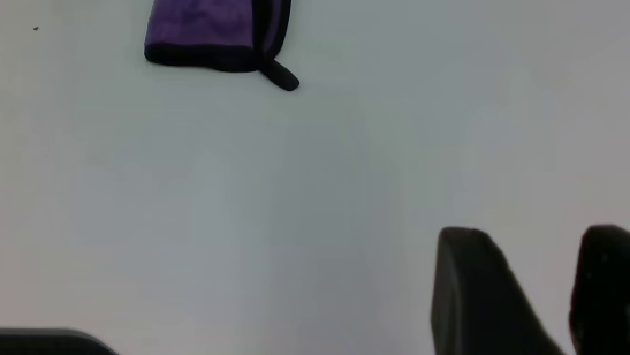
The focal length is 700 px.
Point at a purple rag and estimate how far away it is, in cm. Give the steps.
Pixel: (221, 9)
Opposite edges: (153, 8), (285, 27)
Apparent size = √((285 − 153)² + (27 − 8)²) = 133 px
Actual size ≈ 11.1 cm
Distance = focal length × actual size / apparent size = 700 × 11.1 / 133 = 58.4 cm
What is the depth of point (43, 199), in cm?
50.5
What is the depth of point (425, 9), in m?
0.607
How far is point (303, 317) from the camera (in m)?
0.464
